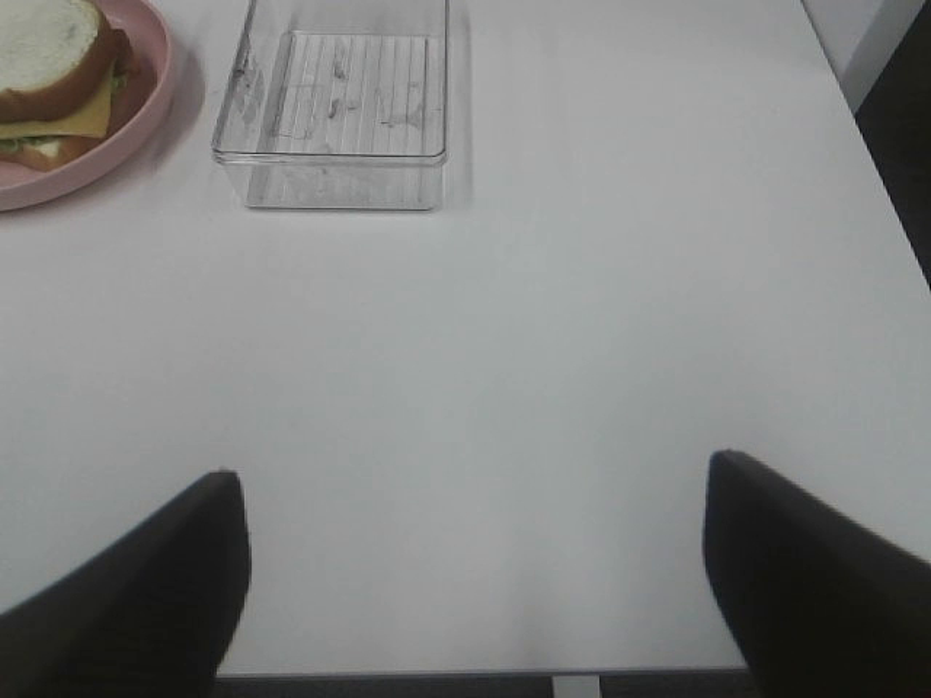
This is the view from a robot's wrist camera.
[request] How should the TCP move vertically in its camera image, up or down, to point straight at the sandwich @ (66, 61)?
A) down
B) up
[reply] B) up
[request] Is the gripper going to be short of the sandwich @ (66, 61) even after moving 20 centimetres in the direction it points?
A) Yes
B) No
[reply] A) Yes
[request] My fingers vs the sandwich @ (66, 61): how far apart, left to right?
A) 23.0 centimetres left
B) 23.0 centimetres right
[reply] A) 23.0 centimetres left
